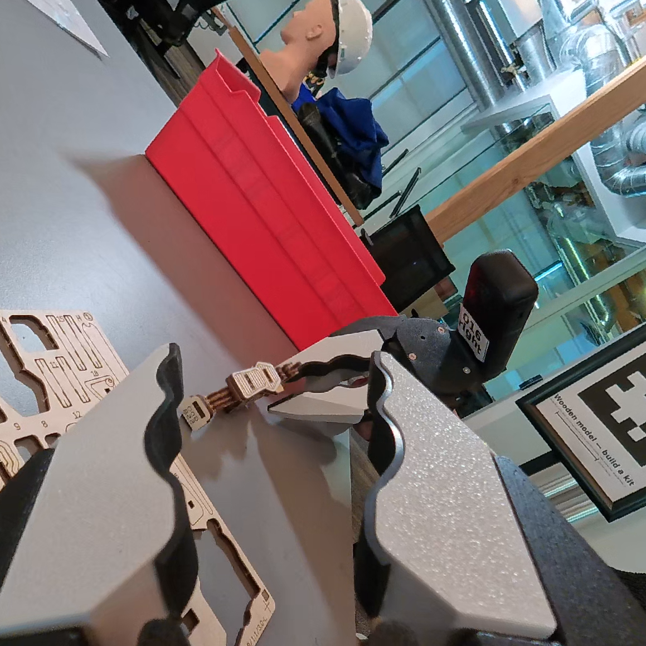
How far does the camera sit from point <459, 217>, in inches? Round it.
115 inches or so.
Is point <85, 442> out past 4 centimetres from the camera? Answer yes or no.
Yes.
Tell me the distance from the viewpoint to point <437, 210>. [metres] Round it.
I'd estimate 2.94 metres.
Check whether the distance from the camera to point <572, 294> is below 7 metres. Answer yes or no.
Yes.
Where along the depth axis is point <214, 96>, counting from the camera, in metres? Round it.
I'd estimate 0.39 metres.
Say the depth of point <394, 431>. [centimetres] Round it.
The camera is 10 centimetres from point <394, 431>.
